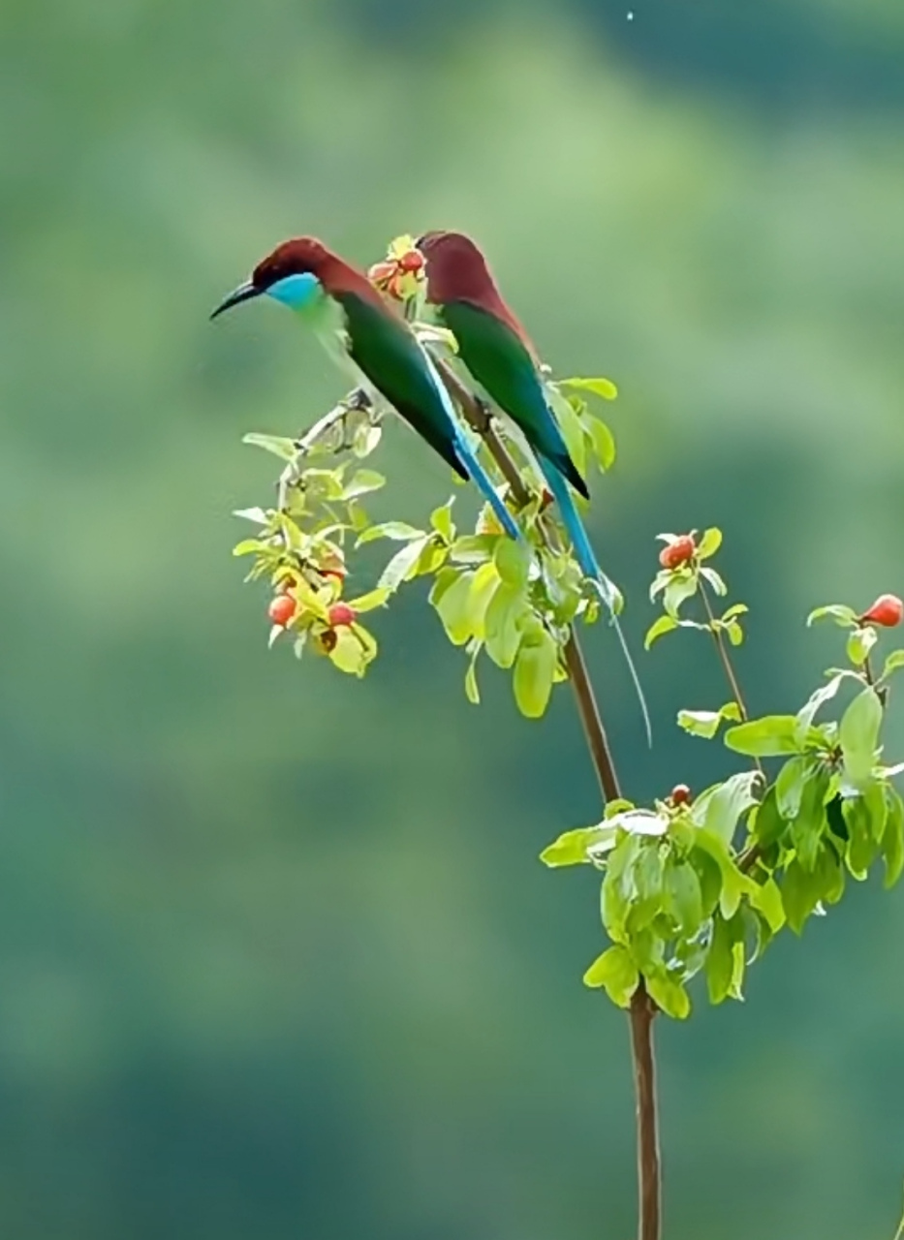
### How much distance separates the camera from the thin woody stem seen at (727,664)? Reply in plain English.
That's 1.29 m.

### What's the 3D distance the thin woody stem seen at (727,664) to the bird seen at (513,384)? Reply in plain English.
Best guess: 0.18 m.

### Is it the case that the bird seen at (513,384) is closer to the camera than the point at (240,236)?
yes

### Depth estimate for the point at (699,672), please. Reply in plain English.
Close to 1.58 m.

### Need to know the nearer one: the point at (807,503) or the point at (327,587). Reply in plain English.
The point at (327,587) sits closer.

